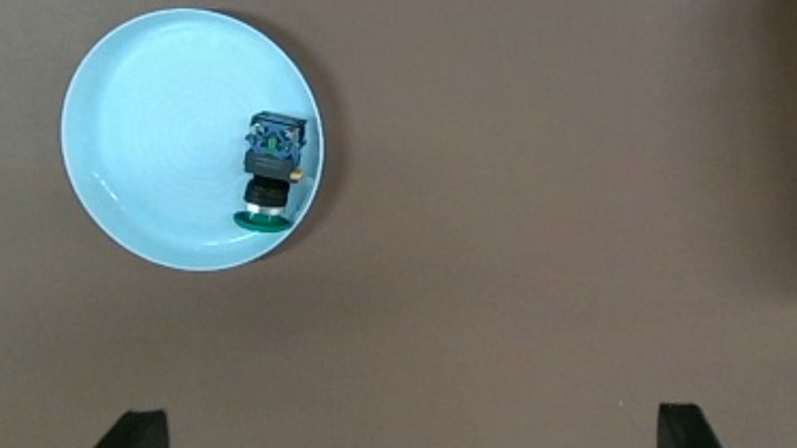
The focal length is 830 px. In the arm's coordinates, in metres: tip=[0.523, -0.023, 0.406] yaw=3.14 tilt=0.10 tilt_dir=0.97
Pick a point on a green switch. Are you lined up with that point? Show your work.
Green switch: at (273, 169)
Spot straight below the gripper: (490, 96)
Gap right in the image ≈ -0.146 m
Gap up in the image ≈ -0.043 m
Image right, in the arm's axes = (cos(yaw), sin(yaw)) = (cos(3.14), sin(3.14)) = (-1.000, 0.002)
Image up, in the arm's axes = (-sin(yaw), cos(yaw)) = (-0.002, -1.000)
Move = gap right · image right + gap up · image up = -0.146 · (-1.000, 0.002) + (-0.043) · (-0.002, -1.000) = (0.146, 0.043) m
Goal = tip + move = (0.523, -0.023) + (0.146, 0.043) = (0.669, 0.020) m
Distance to move = √(0.146² + 0.043²) = 0.152 m
Lined up (within 0.02 m)? 0.152 ≥ 0.02, so no
